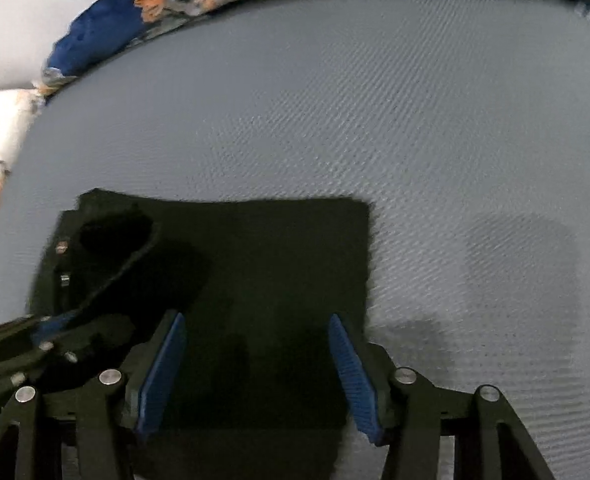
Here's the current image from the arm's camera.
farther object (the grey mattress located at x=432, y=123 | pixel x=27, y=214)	pixel x=27, y=214
